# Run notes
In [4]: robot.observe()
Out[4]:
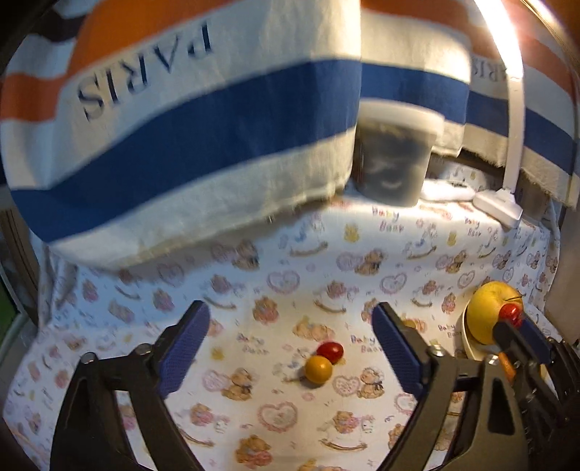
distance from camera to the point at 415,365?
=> 2.4 inches.
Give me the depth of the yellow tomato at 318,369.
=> 7.2 inches.
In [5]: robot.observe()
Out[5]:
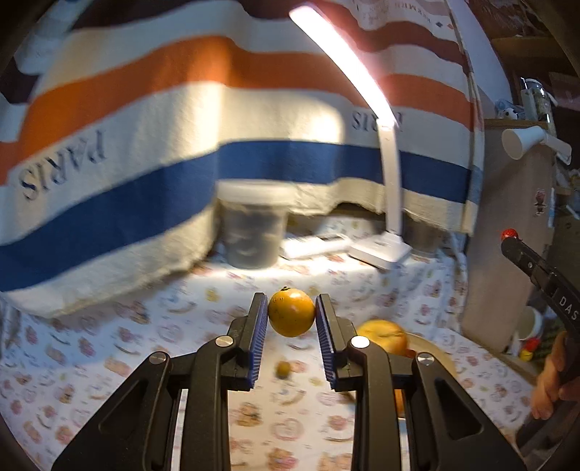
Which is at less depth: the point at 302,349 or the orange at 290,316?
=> The orange at 290,316.
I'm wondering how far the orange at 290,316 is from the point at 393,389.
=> 2.6 inches.
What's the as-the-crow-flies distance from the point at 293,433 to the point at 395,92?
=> 20.1 inches.
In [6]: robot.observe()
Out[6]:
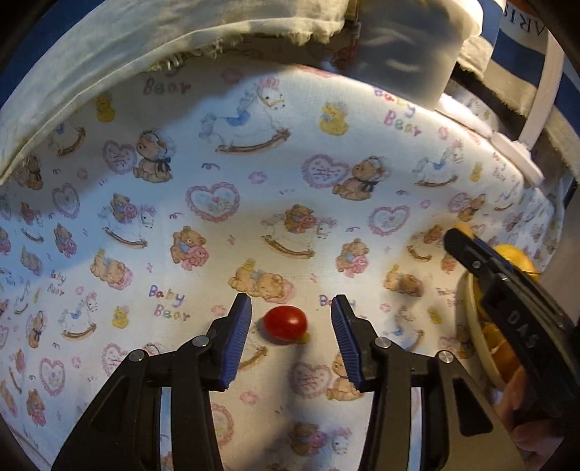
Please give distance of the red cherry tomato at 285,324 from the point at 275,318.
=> 0.3 inches.
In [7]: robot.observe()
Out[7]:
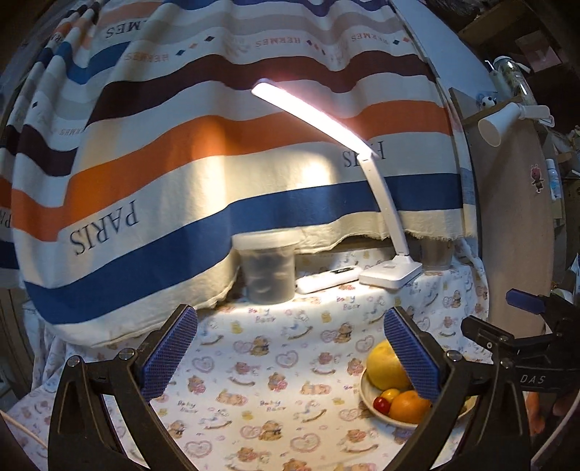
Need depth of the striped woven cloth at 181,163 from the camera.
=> 10.1 inches.
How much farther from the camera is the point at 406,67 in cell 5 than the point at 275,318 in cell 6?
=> 4.5 inches.
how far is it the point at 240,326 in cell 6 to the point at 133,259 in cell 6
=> 4.8 inches.
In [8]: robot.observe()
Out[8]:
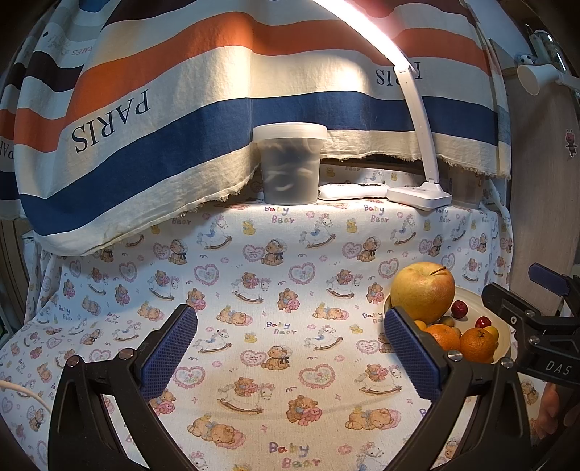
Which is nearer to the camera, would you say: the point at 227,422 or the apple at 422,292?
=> The point at 227,422.
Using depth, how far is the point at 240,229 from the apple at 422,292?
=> 9.2 inches.
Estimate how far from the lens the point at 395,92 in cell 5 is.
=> 11.0 inches.
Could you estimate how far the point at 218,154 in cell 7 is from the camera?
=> 11.4 inches.
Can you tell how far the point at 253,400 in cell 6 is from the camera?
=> 4.3 inches.
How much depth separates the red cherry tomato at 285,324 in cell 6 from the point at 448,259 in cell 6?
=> 3.0 inches.
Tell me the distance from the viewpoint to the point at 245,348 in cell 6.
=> 5.2 inches.
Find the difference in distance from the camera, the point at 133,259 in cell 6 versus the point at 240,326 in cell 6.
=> 2.3 inches.
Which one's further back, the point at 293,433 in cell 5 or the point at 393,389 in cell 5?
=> The point at 293,433 in cell 5.
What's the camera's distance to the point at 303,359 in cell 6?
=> 5.2 inches.
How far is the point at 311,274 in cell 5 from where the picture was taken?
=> 11.6 inches.
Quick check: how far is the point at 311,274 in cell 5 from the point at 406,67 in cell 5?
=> 14.8 inches.
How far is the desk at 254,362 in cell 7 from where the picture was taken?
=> 12.1 inches.
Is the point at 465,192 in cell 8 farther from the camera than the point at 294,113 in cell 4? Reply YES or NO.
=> YES.
